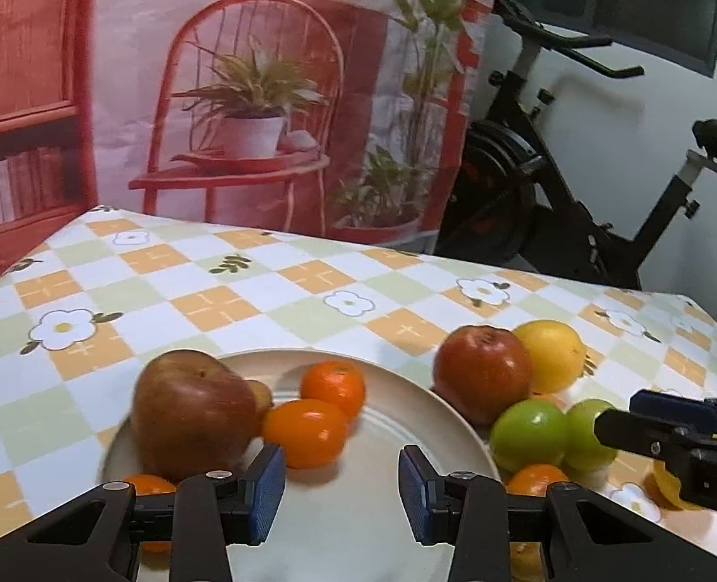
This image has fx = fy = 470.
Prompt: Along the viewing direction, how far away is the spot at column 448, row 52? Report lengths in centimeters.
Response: 113.4 cm

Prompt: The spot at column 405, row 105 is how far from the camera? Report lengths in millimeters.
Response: 1129 mm

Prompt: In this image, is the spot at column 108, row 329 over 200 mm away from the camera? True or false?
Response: True

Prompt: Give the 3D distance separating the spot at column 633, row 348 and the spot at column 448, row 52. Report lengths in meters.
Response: 0.991 m

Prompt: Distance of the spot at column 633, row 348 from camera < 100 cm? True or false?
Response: True

